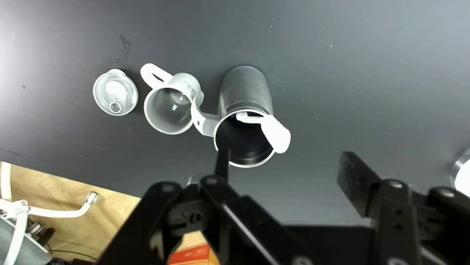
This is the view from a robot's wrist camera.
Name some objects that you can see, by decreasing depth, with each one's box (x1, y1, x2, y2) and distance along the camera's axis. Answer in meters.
1. white metal tube frame: [0, 162, 99, 265], 1.160 m
2. white plastic lid: [93, 69, 138, 116], 0.547 m

